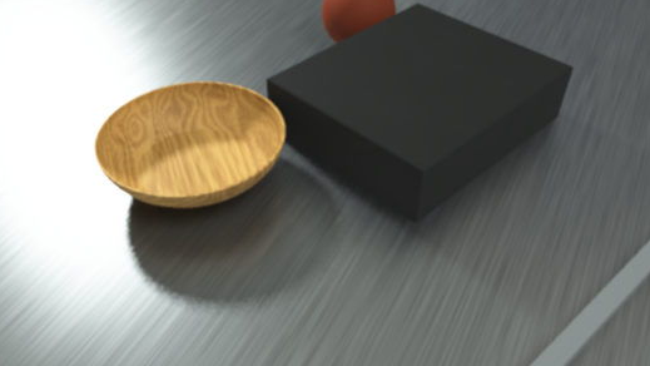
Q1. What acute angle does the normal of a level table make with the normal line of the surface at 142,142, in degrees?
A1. 36°.

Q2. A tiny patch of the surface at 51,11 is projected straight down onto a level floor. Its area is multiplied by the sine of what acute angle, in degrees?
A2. 90°.

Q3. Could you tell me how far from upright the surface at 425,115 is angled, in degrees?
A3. 90°.

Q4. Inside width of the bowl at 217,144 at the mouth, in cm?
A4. 9.2 cm.

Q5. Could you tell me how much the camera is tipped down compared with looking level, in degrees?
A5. 41°.

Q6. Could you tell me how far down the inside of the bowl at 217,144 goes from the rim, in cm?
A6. 2.0 cm.

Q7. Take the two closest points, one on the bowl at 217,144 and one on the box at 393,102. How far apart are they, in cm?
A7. 0.5 cm.

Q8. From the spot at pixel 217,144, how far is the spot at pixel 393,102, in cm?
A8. 9.6 cm.

